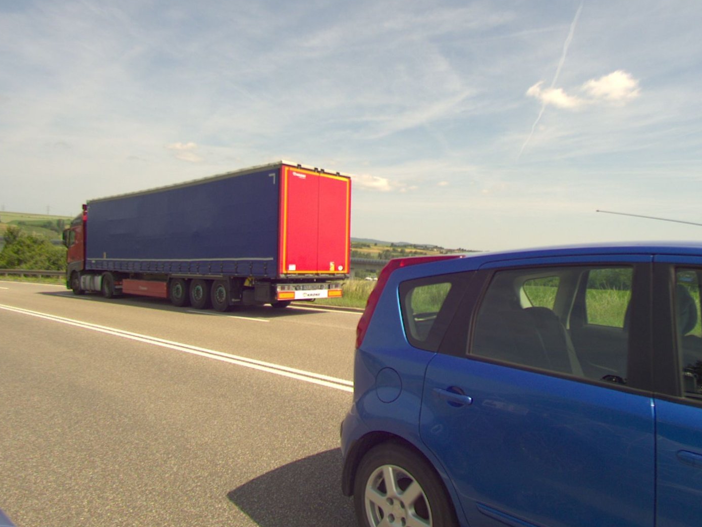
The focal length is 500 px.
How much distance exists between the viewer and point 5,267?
161ft

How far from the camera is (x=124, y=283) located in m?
19.3

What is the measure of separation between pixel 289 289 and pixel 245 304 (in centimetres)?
176

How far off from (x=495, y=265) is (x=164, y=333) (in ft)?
31.2

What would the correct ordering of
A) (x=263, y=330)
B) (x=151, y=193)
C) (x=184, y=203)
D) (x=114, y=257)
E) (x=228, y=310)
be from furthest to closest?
(x=114, y=257) → (x=151, y=193) → (x=184, y=203) → (x=228, y=310) → (x=263, y=330)

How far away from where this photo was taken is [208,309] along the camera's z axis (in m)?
15.5

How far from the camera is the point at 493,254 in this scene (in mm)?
2867

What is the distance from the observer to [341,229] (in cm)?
1188

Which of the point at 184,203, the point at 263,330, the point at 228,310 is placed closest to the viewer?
the point at 263,330

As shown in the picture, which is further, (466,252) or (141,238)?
(141,238)

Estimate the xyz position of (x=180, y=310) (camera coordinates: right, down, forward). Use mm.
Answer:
(-5299, 1433, 16076)

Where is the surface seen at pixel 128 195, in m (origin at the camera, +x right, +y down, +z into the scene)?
(-8.31, -2.47, 19.37)

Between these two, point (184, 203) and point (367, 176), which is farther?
point (184, 203)

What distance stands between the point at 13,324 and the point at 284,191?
7357 mm

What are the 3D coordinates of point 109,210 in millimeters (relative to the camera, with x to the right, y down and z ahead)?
(-9621, -2046, 20695)

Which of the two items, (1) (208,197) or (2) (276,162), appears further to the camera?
(1) (208,197)

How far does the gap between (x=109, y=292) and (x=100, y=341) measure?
39.0ft

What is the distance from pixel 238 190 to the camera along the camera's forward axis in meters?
14.4

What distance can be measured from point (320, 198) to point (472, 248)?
9063mm

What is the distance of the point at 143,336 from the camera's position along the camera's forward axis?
10389 millimetres

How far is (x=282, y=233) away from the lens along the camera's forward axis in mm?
12924

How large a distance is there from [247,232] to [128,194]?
26.2 ft

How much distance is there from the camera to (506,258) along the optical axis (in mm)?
2760
